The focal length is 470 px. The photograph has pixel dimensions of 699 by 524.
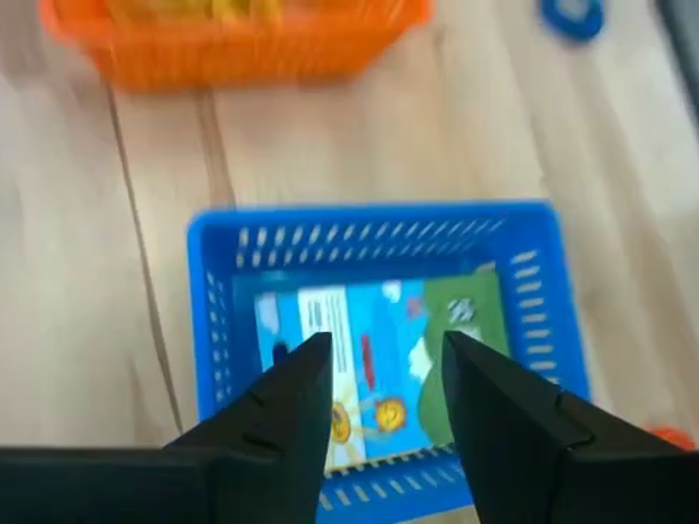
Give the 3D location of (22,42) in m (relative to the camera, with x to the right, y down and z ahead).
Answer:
(-0.142, -0.095, 0.203)

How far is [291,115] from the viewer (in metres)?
0.233

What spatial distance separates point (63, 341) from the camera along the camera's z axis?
18.5 cm

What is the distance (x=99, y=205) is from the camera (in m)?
0.199

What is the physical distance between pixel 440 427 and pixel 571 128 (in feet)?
0.658

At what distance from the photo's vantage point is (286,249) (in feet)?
0.611

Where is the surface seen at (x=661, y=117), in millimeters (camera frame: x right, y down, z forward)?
(206, -96, 310)

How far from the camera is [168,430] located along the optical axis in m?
0.190

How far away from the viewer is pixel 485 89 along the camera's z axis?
0.891ft

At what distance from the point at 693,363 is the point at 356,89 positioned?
0.829ft

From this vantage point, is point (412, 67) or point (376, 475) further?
point (412, 67)

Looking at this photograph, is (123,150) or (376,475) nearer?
(376,475)

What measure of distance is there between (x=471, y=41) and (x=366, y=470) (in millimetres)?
239

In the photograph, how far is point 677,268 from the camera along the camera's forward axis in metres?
0.288

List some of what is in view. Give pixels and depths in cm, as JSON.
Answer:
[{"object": "green-and-blue crayon box", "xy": [374, 363], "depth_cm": 18.9}]

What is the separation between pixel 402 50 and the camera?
260 millimetres

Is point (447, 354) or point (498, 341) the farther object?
point (498, 341)

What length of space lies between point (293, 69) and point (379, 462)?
0.585ft
